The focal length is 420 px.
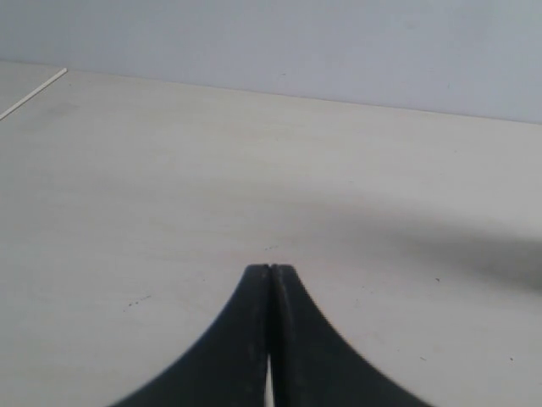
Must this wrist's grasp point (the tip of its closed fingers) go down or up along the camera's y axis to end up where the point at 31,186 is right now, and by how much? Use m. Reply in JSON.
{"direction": "up", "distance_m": 0.030}

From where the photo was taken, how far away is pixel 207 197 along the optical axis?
43.7 centimetres

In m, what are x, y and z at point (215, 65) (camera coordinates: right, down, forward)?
(-0.084, -0.186, 0.654)

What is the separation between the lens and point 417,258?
389 mm

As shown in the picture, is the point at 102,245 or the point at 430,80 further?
the point at 430,80

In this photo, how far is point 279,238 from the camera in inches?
15.52

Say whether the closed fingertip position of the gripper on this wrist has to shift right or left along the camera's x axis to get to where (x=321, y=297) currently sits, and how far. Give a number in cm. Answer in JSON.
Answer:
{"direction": "right", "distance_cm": 4.1}

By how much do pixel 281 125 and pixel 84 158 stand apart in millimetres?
259

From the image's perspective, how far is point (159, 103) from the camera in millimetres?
613

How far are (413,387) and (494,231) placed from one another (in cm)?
21.7

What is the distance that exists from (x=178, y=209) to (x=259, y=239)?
9.0cm

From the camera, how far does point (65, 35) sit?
0.65 meters

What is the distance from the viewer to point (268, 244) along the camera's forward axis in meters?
0.39

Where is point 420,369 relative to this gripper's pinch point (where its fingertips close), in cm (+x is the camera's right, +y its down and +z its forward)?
(10.5, 9.8, 17.7)

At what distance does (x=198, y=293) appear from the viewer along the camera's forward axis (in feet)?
1.10

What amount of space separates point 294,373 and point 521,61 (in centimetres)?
68.3

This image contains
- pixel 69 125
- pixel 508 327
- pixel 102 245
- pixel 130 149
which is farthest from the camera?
pixel 69 125

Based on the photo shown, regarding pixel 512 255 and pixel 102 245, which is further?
pixel 512 255

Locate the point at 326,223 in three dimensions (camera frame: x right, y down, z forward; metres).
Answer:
(0.057, 0.039, 0.418)

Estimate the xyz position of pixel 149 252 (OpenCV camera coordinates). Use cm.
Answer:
(-10.5, 5.9, 36.8)

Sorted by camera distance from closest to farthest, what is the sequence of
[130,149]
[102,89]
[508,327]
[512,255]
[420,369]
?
[420,369]
[508,327]
[512,255]
[130,149]
[102,89]

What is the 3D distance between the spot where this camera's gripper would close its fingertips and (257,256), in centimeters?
25.6

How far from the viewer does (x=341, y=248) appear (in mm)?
391

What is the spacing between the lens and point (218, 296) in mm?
334

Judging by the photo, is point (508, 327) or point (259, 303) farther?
point (508, 327)

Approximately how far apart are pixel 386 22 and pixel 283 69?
0.16 metres

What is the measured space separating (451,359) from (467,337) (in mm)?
28
